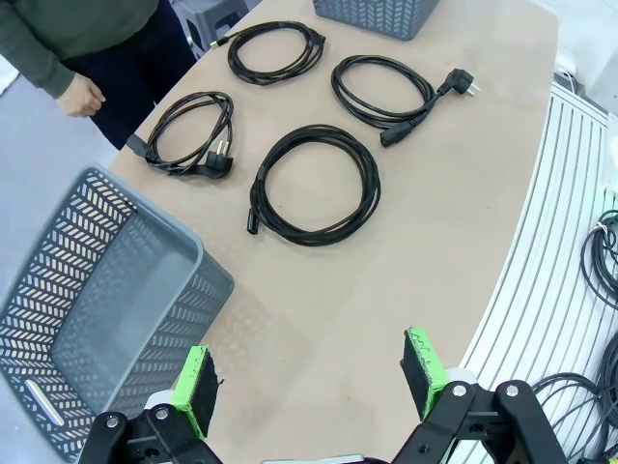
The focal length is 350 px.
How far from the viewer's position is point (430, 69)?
0.505 m

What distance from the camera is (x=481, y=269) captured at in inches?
15.87

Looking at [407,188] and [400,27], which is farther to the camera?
[400,27]

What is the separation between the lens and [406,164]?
45.3 centimetres

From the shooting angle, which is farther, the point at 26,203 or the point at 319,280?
the point at 26,203

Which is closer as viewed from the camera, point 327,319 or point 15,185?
point 327,319

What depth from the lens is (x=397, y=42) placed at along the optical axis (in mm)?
529

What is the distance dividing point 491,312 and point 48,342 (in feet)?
2.325

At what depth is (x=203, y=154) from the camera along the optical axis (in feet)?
1.482

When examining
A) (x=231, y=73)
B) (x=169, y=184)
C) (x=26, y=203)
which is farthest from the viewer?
(x=26, y=203)

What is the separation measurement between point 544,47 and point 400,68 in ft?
1.163

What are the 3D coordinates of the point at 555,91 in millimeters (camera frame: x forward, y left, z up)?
(649, -590, 387)

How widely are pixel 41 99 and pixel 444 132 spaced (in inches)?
102.59

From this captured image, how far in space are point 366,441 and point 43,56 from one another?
80.3 centimetres

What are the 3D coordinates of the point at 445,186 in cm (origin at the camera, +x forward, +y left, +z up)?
(44.0, -17.5, 8.5)

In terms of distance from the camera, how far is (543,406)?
463 millimetres

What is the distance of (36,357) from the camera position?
1.229 feet

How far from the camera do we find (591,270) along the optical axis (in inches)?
20.70

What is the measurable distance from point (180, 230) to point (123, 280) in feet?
0.620

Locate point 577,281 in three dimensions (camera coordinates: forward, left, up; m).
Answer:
(0.523, -0.493, -0.061)

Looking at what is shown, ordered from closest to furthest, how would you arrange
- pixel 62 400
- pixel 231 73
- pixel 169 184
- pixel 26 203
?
pixel 62 400
pixel 169 184
pixel 231 73
pixel 26 203

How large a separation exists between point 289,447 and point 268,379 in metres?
0.085

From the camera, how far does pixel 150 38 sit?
2.096 feet
